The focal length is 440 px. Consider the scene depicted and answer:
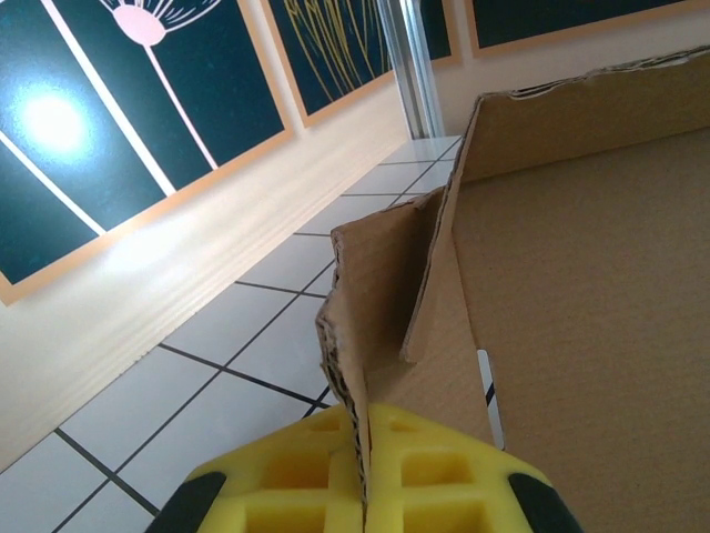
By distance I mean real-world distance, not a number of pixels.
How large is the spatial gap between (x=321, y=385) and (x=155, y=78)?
0.303 m

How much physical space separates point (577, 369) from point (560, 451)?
29 millimetres

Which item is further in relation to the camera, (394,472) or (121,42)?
(121,42)

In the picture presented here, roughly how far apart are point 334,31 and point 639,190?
517mm

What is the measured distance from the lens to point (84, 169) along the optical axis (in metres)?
0.345

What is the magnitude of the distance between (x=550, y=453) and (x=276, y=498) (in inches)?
4.78

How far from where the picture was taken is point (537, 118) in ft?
0.366

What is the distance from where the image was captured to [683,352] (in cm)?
13.8

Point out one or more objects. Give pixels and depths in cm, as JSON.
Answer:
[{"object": "wide panel", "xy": [577, 289], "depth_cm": 14.2}, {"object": "metal post", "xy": [411, 67], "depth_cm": 65.8}]

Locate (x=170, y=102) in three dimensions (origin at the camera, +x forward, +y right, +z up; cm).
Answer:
(39.6, -16.6, 15.1)

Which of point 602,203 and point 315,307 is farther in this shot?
point 315,307

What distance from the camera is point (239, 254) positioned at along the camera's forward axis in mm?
469

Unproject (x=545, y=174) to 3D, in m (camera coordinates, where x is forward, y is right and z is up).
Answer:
(0.140, 0.062, 0.030)

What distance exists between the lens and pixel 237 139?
457 mm

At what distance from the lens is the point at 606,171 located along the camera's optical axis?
13.8 cm

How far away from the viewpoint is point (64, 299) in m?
0.342

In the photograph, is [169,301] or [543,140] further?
[169,301]

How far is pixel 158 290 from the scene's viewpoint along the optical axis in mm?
400
